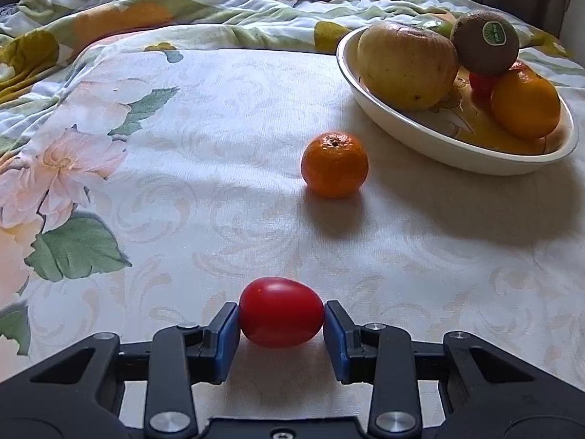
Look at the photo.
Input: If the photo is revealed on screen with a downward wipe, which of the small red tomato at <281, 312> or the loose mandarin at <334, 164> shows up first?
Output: the loose mandarin
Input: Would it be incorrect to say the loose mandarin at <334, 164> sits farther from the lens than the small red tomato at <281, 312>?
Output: no
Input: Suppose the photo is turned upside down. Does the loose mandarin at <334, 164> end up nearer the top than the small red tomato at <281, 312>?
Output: no
